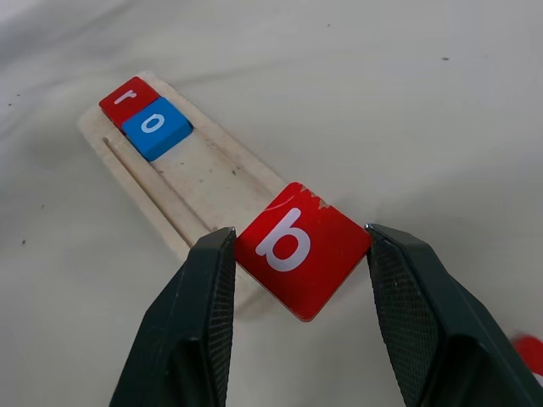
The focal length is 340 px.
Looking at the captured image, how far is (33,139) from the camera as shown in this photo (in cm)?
22.7

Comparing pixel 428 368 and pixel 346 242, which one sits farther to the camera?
pixel 346 242

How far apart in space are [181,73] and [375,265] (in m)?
0.189

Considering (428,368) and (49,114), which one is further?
(49,114)

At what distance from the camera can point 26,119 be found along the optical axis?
0.786ft

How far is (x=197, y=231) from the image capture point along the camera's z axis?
0.161m

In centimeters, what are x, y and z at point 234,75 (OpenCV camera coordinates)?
(-2.2, -8.3, 21.5)

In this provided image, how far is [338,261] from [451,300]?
3.5 cm

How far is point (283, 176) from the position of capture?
17.1 centimetres

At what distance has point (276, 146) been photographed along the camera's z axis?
181mm

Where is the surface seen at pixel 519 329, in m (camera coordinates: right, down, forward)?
(0.087, 0.044, 0.116)

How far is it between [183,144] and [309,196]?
4.32 inches

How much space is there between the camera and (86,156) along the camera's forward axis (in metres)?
0.209

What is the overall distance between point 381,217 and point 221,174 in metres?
0.082

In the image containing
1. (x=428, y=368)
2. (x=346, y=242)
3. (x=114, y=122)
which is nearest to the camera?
(x=428, y=368)

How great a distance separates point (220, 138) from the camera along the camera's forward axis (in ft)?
0.622

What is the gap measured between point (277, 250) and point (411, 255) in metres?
0.037

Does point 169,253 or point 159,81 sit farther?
point 159,81

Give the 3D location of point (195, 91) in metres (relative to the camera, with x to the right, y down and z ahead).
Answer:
(-0.047, -0.073, 0.216)

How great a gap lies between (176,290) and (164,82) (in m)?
0.187

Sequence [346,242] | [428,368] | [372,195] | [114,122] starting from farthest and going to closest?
1. [114,122]
2. [372,195]
3. [346,242]
4. [428,368]

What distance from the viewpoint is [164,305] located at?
67 mm

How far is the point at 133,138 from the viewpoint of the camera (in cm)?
19.1
